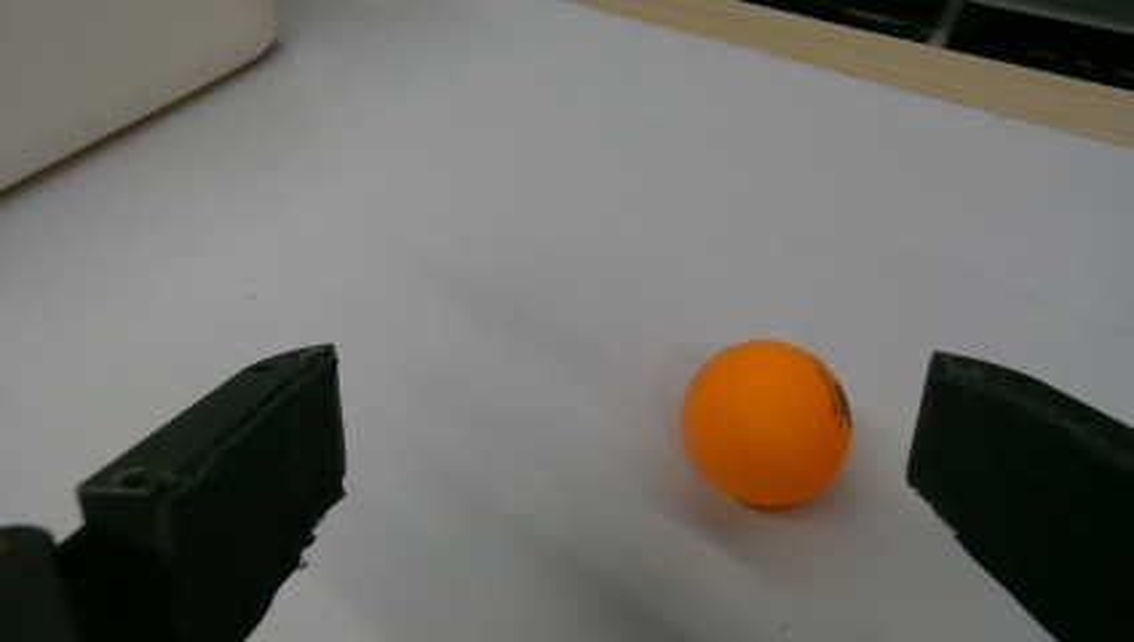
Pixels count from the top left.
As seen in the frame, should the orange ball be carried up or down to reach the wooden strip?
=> Up
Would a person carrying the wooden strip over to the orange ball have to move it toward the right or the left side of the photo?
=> Left
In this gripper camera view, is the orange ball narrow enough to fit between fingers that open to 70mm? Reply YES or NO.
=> YES
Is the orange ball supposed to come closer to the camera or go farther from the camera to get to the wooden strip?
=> Farther
